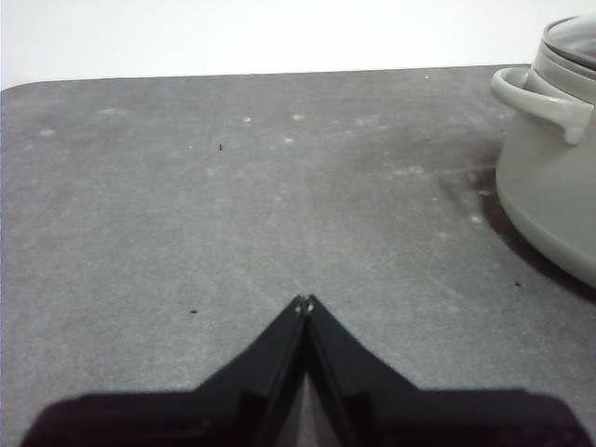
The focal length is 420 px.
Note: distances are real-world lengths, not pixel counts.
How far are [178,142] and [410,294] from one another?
0.319 m

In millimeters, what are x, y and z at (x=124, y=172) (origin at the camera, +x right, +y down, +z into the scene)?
(-179, -51, 421)

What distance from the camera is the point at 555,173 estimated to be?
0.262m

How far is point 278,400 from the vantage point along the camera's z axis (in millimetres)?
85

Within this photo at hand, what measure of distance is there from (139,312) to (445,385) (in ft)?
0.619

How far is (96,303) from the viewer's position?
0.911 ft

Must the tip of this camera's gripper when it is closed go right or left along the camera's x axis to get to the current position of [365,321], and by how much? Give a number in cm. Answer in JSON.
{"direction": "right", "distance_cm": 3.8}

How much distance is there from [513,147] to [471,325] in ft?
0.441

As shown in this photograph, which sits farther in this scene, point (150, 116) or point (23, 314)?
point (150, 116)

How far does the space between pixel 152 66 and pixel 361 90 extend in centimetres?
33.6

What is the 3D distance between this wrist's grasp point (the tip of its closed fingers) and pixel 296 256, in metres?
0.183

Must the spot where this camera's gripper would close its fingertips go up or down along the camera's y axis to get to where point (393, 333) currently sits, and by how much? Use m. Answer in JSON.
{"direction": "down", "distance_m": 0.040}

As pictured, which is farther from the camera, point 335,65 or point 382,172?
point 335,65

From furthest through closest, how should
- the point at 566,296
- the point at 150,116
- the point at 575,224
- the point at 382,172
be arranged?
the point at 150,116 > the point at 382,172 > the point at 566,296 > the point at 575,224

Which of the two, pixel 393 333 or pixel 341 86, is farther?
pixel 341 86

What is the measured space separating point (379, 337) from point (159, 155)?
0.312 metres

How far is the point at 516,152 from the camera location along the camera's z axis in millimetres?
302

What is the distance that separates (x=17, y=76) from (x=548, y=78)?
28.99 inches

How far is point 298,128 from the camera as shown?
51.2 centimetres

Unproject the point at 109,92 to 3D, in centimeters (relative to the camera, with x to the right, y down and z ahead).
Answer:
(-28.5, -19.2, 62.0)

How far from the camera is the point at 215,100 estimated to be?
59.5cm

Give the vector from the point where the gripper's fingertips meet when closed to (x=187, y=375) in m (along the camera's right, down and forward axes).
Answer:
(-0.065, 0.057, 0.101)

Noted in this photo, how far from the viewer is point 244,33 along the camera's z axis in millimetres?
667

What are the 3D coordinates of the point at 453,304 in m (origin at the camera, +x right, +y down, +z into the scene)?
(0.097, 0.053, 0.276)

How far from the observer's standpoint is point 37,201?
1.238 feet

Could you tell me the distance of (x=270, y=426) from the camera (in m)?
0.078

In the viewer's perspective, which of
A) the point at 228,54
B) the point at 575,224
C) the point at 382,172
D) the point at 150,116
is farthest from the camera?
the point at 228,54
